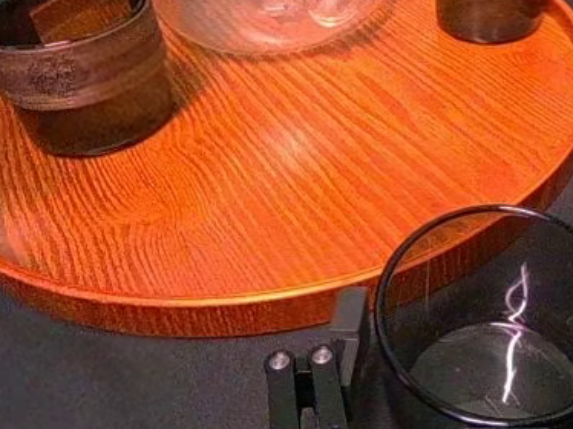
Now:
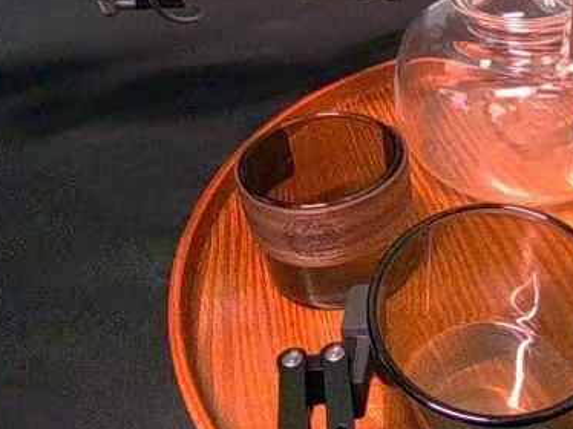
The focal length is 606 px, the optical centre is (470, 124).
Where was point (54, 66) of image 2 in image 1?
out of view
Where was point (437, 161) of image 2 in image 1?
[192, 26]
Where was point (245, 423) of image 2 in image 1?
[23, 245]
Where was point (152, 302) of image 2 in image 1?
out of view
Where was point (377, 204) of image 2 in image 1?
[124, 39]
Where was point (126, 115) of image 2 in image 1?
out of view
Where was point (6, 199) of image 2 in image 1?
out of view
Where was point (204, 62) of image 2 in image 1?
out of view
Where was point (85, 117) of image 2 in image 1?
out of view
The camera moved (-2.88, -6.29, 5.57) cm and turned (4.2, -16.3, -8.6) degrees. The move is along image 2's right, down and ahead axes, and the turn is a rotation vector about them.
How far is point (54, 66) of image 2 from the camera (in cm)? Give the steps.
Match in image 1: out of view, so can't triangulate
Estimated depth ~ 46.8 cm
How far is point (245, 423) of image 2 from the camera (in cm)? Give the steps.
Match in image 1: (23, 245)
Lens distortion: too large to triangulate
Estimated depth ~ 21.5 cm
